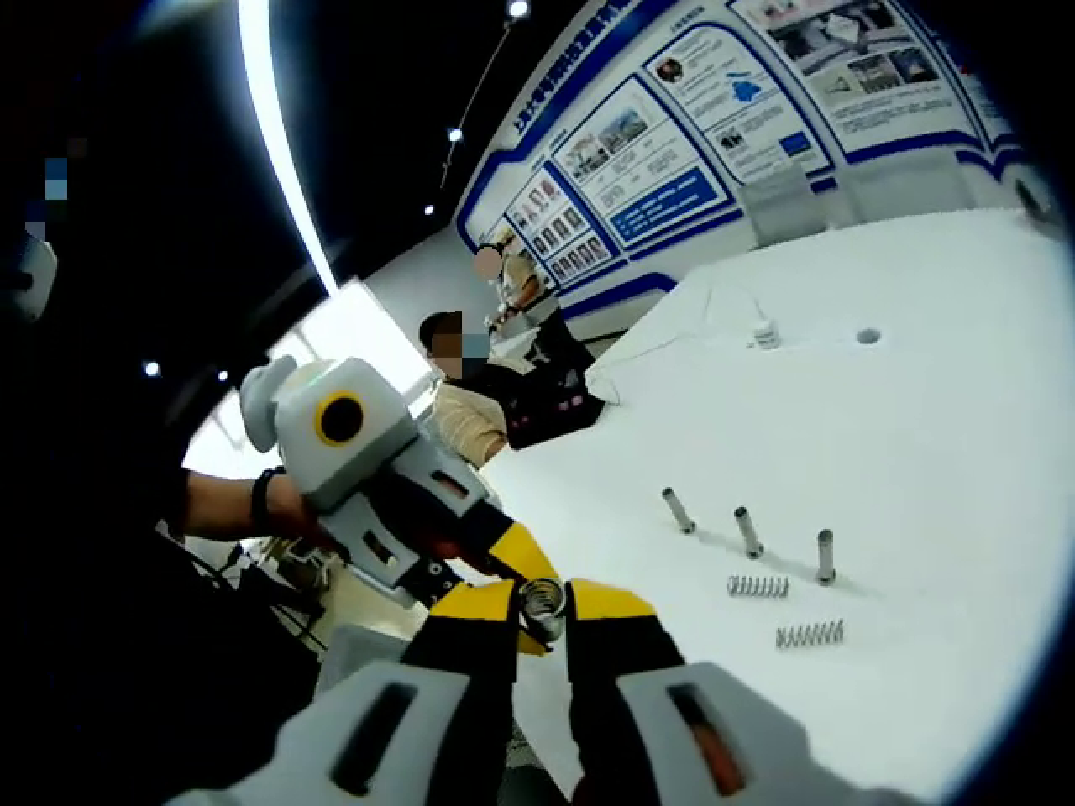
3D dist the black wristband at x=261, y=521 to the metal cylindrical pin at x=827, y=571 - 43.0 cm.
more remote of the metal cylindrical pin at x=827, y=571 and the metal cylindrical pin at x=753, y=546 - The metal cylindrical pin at x=753, y=546.
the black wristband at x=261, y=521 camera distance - 20.7 cm.
